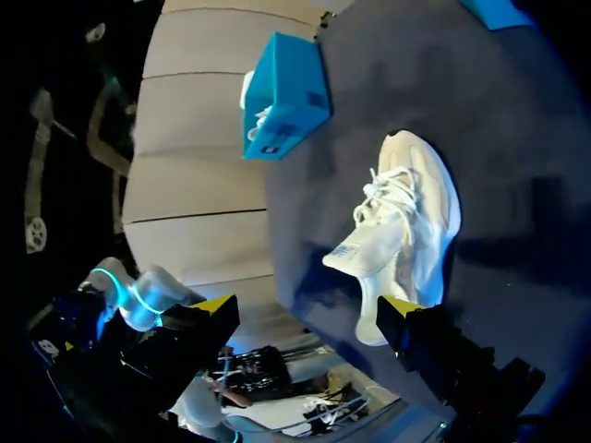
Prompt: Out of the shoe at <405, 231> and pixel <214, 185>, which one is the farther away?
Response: Pixel <214, 185>

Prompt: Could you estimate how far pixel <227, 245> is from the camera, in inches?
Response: 66 in

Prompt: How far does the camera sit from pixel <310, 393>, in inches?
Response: 86 in

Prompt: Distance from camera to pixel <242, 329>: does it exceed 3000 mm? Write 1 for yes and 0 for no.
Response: 0

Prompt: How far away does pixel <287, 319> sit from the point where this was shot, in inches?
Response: 82 in

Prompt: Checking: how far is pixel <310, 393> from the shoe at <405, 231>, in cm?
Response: 325 cm

